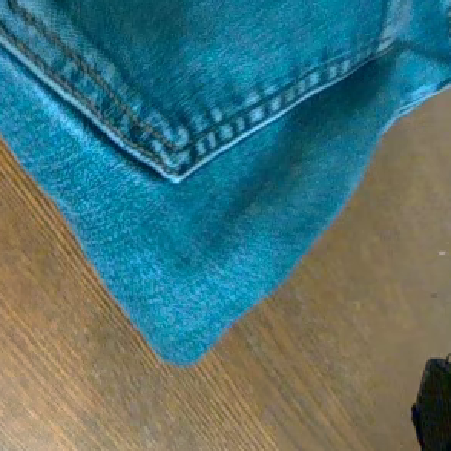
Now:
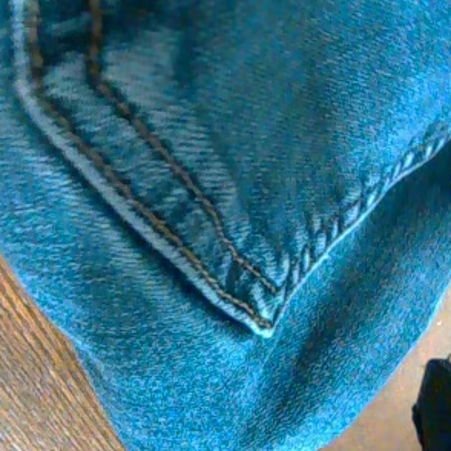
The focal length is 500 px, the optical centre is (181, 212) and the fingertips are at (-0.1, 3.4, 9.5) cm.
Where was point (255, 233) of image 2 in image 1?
[149, 106]
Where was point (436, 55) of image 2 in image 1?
out of view
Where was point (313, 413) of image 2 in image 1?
[238, 252]
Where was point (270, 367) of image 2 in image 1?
[198, 220]
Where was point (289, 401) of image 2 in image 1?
[216, 243]
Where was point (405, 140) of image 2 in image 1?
[297, 59]
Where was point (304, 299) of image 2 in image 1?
[223, 175]
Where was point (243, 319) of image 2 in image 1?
[149, 162]
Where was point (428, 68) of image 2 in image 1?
[290, 1]
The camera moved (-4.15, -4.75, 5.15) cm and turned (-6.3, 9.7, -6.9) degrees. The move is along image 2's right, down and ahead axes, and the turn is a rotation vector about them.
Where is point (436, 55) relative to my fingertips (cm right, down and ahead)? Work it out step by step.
In image 1: out of view, so can't triangulate
Depth ≈ 11.6 cm
Right of the camera = (x − centre x) × depth ÷ focal length = (436 − 181) × 11.6 ÷ 500 = 5.9 cm
Down from the camera = (y − centre y) × depth ÷ focal length = (55 − 212) × 11.6 ÷ 500 = -3.6 cm
Offset = (right, down, depth) − fingertips = (5.9, -3.6, 11.6) − (-0.1, 3.4, 9.5) = (6.0, -7.0, 2.1) cm
Between the fingers? no
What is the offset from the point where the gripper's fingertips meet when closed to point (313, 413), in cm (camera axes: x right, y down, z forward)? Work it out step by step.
In image 1: (238, 252)
Lens distortion: small
Corrected for the turn = (238, 252) rotated by (6.3, -9.7, 6.9) degrees = (151, 198)
Shift in y = 198 − 413 = -215 px
Pixels from centre = 198 − 212 = -14 px
Depth = (focal length × move down − pixels from centre × move ahead) ÷ shift = (500 × (-4.75) − (-14) × 5.15) ÷ (-215) = (-2375 − (-72.1)) ÷ (-215) = -2302.9 ÷ (-215) = 10.7 cm
Right of the camera = (x − centre x) × depth ÷ focal length = (313 − 181) × 10.7 ÷ 500 = 2.8 cm
Down from the camera = (y − centre y) × depth ÷ focal length = (413 − 212) × 10.7 ÷ 500 = 4.3 cm
Offset = (right, down, depth) − fingertips = (2.8, 4.3, 10.7) − (-0.1, 3.4, 9.5) = (2.9, 0.9, 1.2) cm
Between the fingers? maybe
